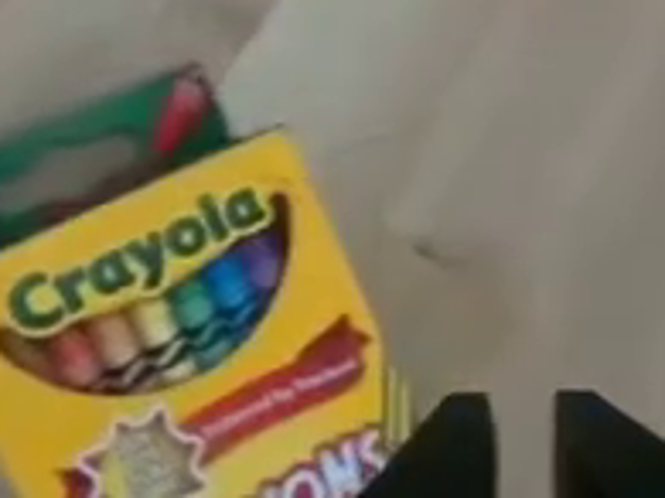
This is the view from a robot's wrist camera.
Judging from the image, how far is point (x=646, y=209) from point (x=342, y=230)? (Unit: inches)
3 in.
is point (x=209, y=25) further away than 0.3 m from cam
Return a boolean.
False
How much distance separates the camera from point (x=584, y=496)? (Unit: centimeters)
9 cm.
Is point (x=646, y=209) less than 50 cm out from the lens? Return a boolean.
True
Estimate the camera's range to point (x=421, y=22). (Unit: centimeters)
26 cm.
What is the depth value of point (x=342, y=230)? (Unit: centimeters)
25 cm.
